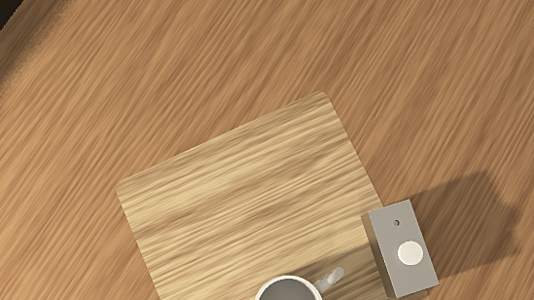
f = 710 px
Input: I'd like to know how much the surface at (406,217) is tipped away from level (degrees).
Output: 0
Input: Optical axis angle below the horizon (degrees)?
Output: 80
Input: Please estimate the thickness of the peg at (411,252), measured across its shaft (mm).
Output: 24
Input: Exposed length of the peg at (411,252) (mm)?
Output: 11
